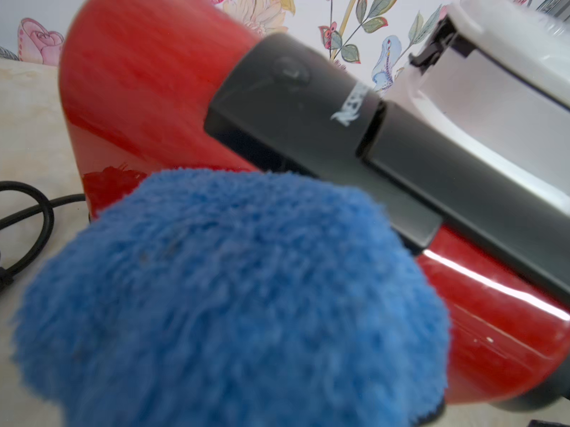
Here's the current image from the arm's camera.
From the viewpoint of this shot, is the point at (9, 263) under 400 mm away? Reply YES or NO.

YES.

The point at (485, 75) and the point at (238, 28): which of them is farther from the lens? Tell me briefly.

The point at (485, 75), it's more distant.

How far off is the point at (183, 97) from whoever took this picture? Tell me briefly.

About 74 mm.

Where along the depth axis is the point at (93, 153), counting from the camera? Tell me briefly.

Close to 87 mm.

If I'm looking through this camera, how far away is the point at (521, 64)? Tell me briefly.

Approximately 109 mm.

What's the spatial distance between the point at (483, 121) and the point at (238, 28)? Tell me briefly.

Around 126 mm, point to point.

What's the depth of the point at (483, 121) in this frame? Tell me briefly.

126 mm or so.

